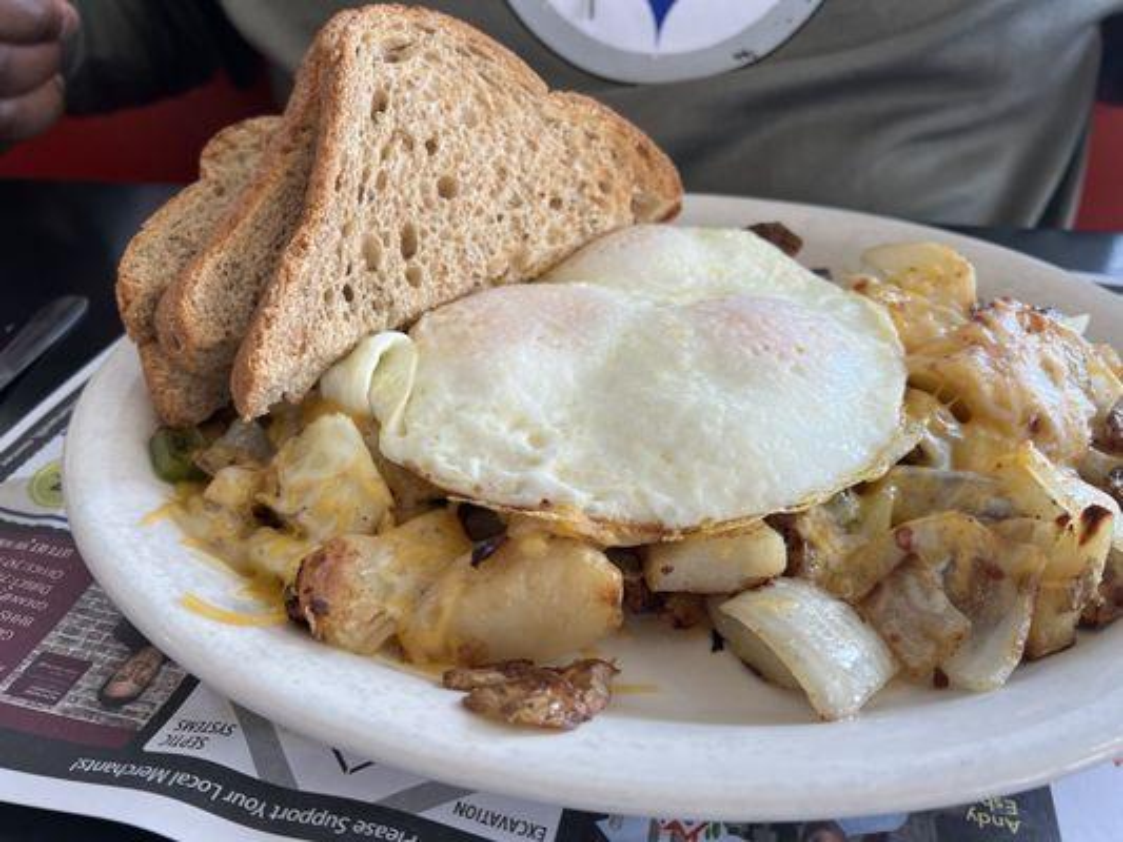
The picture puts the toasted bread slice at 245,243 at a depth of 40 centimeters.
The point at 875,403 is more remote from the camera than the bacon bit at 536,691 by 6 centimeters.
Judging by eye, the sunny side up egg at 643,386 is 37 centimeters from the camera.
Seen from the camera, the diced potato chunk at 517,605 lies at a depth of 35 centimeters.
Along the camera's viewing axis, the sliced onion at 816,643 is 34 centimeters out.
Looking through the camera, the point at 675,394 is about 37 centimeters away.
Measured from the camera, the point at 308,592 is 34 centimeters away.
